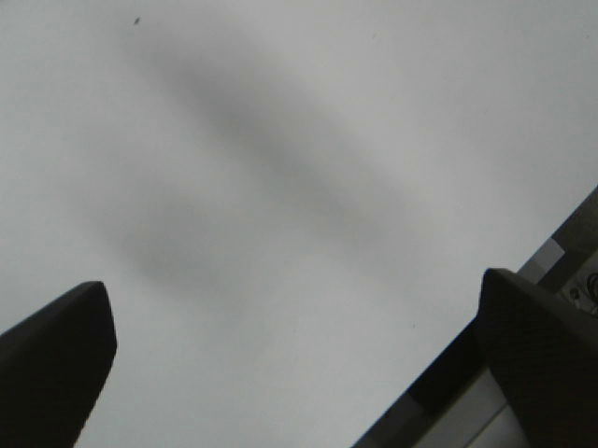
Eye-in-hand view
Input: Need depth of the spot at pixel x=532, y=34 from the camera.
1. 0.725 meters
2. 0.282 meters
3. 0.452 meters
Output: 2. 0.282 meters
Input: Estimate how far from the lens the spot at pixel x=216, y=85 is.
1. 0.159 meters
2. 0.255 meters
Output: 2. 0.255 meters
Input: Given 0.4 meters, is the spot at pixel x=301, y=371 nearer the camera than that?
1. Yes
2. No
Output: 1. Yes
Input: How far back from the lens is the spot at pixel x=177, y=396?
1. 0.358 meters
2. 0.250 meters
Output: 2. 0.250 meters
Input: what is distance of the spot at pixel x=179, y=369 to the camera
1. 0.462 meters
2. 0.250 meters
3. 0.135 meters
4. 0.855 meters
Output: 2. 0.250 meters
Input: What distance is the spot at pixel x=510, y=199 from the camera at?
1. 0.278 meters
2. 0.509 meters
3. 0.931 meters
Output: 1. 0.278 meters
Input: Tell me the distance from the camera to the spot at pixel x=160, y=347.
1. 0.249 meters
2. 0.359 meters
Output: 1. 0.249 meters
Input: How far is it from the spot at pixel x=532, y=34 over to the spot at pixel x=510, y=199?
1. 0.180 meters
2. 0.322 meters
3. 0.101 meters
Output: 3. 0.101 meters
